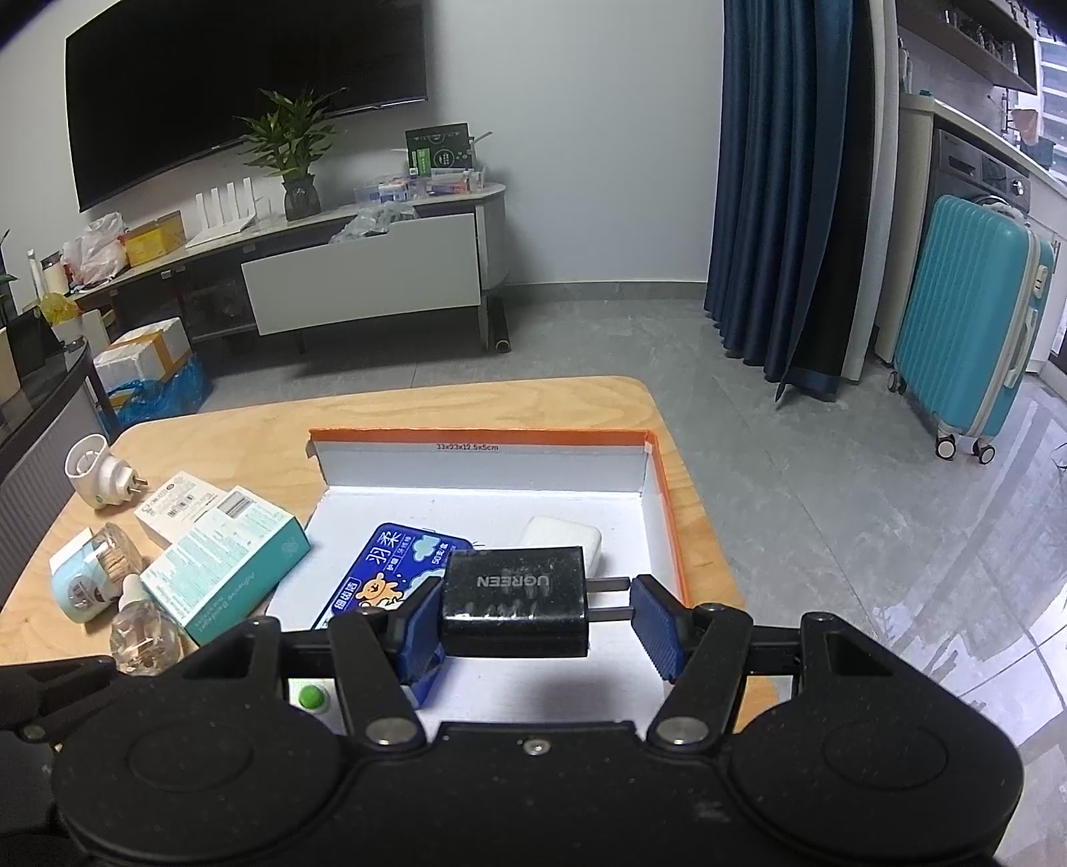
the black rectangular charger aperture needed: 4 centimeters
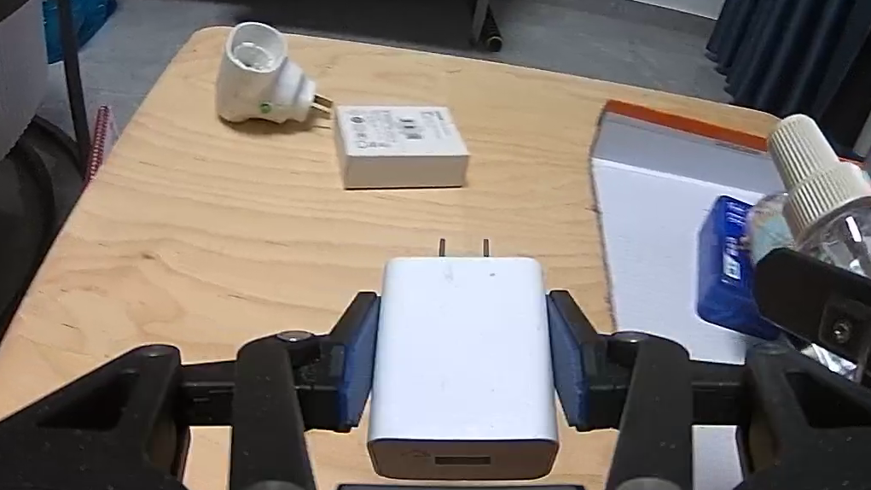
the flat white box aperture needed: 8 centimeters
